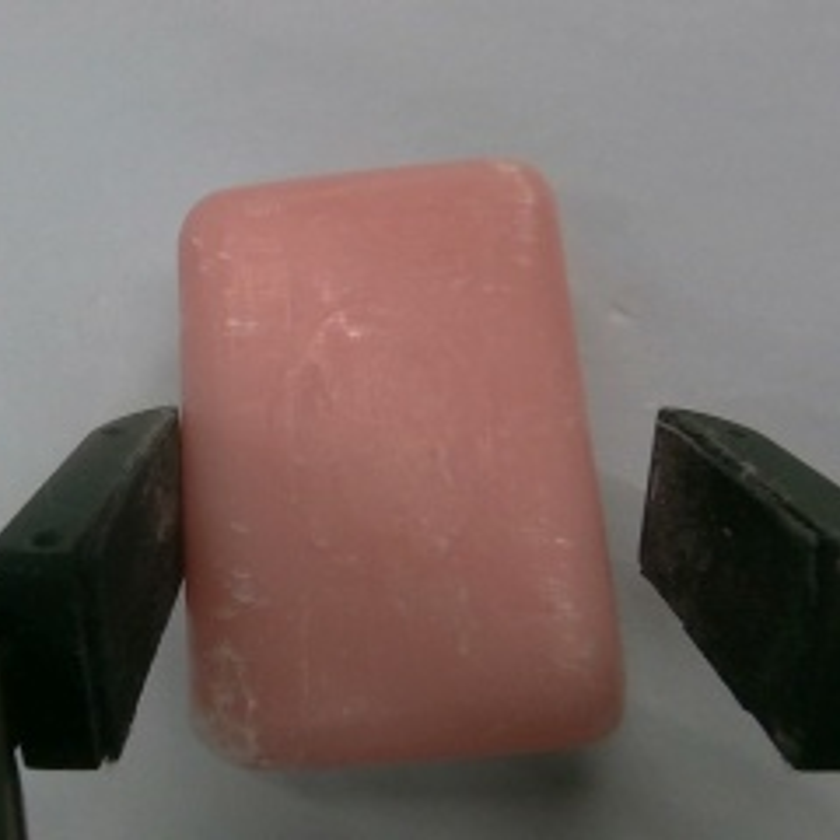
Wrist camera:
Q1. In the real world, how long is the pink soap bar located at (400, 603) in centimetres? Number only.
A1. 6.4

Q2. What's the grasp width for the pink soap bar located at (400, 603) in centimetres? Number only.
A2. 4.4

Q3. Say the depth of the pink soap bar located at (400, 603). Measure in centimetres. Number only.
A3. 7.8

